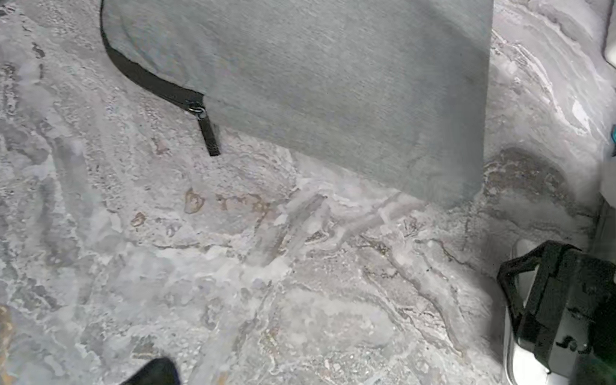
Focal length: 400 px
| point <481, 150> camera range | 33.2 centimeters |
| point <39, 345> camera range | 26.2 centimeters |
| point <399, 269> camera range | 31.6 centimeters |
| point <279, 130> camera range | 30.4 centimeters |
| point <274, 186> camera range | 31.4 centimeters |
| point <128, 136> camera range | 30.3 centimeters |
